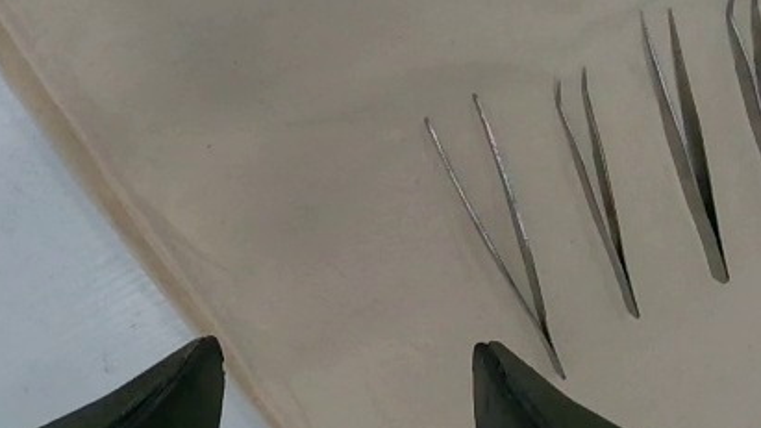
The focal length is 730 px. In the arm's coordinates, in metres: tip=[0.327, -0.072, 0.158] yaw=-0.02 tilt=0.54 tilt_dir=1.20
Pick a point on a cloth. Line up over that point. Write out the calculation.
Cloth: at (236, 91)
Spot straight below the gripper: (291, 179)
Error right in the picture ≈ -0.019 m
Error up in the picture ≈ 0.035 m
Picture right, in the arm's axes = (cos(yaw), sin(yaw)) = (cos(-0.02), sin(-0.02)) = (1.000, -0.020)
Picture up, in the arm's axes = (-sin(yaw), cos(yaw)) = (0.020, 1.000)
Move = error right × picture right + error up × picture up = -0.019 × (1.000, -0.020) + 0.035 × (0.020, 1.000) = (-0.018, 0.035) m
New position = tip + move = (0.327, -0.072) + (-0.018, 0.035) = (0.309, -0.037) m
Distance to move = √((-0.018)² + 0.035²) = 0.039 m
Lined up before the move (within 0.02 m)? 0.039 ≥ 0.02, so no
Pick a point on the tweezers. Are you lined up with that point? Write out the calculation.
Tweezers: at (536, 310)
Spot straight below the gripper: (291, 179)
Error right in the picture ≈ 0.106 m
Error up in the picture ≈ -0.066 m
Picture right, in the arm's axes = (cos(yaw), sin(yaw)) = (cos(-0.02), sin(-0.02)) = (1.000, -0.020)
Picture up, in the arm's axes = (-sin(yaw), cos(yaw)) = (0.020, 1.000)
Move = error right × picture right + error up × picture up = 0.106 × (1.000, -0.020) + (-0.066) × (0.020, 1.000) = (0.105, -0.068) m
New position = tip + move = (0.327, -0.072) + (0.105, -0.068) = (0.432, -0.140) m
Distance to move = √(0.105² + (-0.068)²) = 0.125 m
Lined up (within 0.02 m)? 0.125 ≥ 0.02, so no
